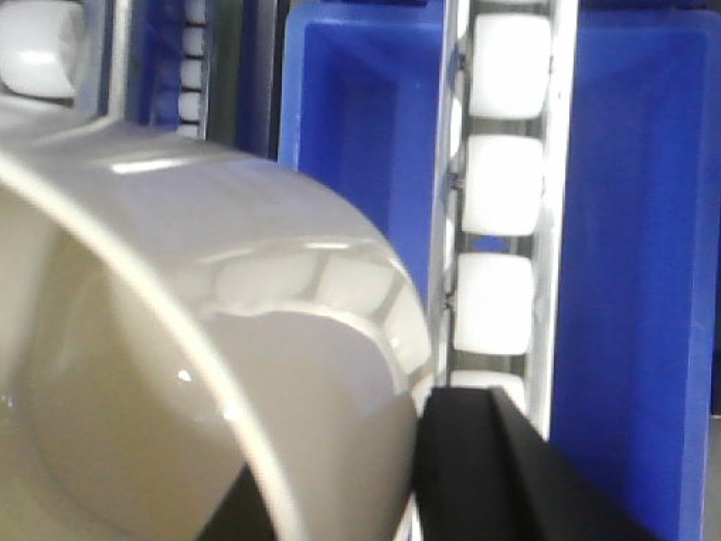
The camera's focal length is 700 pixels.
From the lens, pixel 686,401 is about 529 mm away.
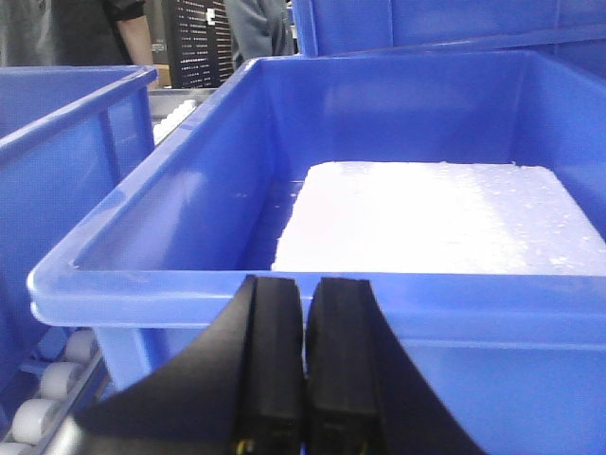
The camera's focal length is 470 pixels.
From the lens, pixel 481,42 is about 557 mm away.
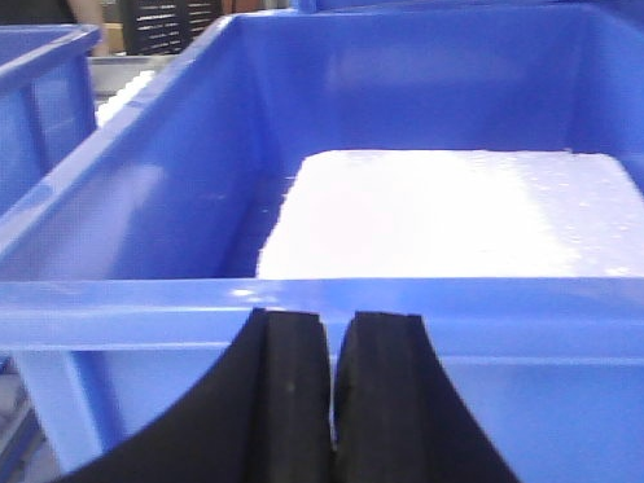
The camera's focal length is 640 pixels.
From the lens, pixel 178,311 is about 180 mm away.
